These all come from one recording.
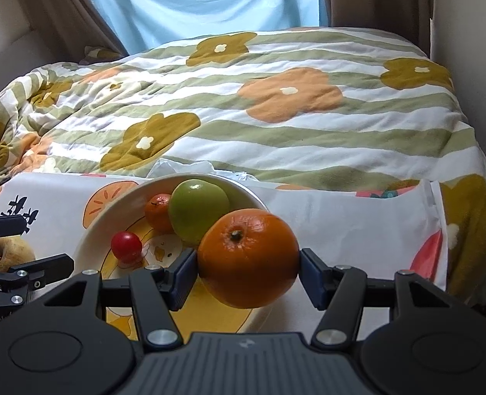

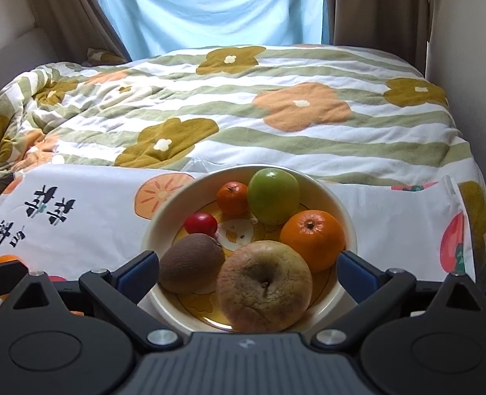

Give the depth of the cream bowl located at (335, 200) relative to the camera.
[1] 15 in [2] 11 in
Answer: 2
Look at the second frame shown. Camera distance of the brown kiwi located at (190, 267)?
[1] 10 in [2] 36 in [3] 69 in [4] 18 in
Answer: 1
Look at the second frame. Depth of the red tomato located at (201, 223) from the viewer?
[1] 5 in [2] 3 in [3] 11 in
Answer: 3
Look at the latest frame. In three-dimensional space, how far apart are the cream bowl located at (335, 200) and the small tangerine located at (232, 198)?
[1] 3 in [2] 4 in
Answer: 2
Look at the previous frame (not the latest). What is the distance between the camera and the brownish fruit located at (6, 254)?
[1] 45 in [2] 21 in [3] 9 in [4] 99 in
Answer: 3
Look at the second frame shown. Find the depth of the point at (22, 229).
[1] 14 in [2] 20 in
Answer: 1
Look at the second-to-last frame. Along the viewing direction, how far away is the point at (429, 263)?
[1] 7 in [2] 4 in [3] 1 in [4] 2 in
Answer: 1
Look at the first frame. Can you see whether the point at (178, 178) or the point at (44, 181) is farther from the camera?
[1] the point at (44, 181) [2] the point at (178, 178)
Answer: 1
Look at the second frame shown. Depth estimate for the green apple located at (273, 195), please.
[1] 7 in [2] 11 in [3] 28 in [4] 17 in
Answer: 2
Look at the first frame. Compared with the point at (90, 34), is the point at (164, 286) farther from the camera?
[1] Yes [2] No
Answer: 2
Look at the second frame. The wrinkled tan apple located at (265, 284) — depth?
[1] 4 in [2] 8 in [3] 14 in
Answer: 2
